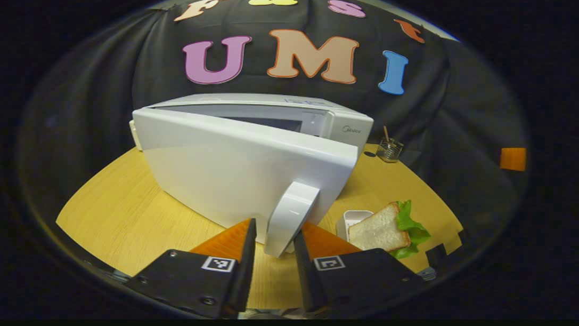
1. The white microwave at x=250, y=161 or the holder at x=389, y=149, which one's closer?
The white microwave.
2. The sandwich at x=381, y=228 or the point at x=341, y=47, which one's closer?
The sandwich at x=381, y=228.
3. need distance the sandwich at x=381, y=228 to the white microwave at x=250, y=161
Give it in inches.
8.0 in.
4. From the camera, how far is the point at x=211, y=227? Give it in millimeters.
267 mm.
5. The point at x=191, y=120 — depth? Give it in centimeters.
13.9 cm.
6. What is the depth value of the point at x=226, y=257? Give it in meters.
0.078 m.
